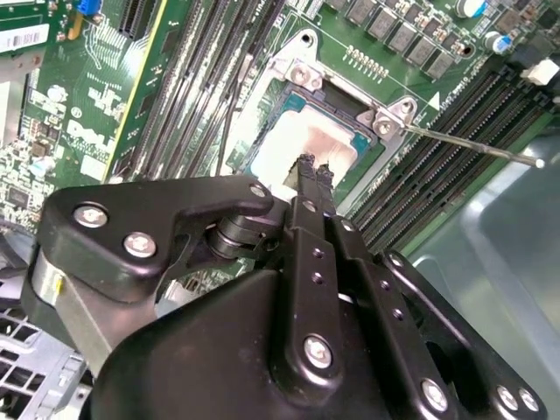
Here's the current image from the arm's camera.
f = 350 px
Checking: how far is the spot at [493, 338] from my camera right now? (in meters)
Looks like 0.143m.
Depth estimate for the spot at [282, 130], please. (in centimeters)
I'd say 16.5cm.
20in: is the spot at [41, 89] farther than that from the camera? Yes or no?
No.
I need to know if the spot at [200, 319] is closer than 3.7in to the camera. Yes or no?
Yes.
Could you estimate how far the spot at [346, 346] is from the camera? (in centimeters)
Roughly 7.6cm.
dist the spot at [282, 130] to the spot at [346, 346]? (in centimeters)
Estimated: 11.2cm.
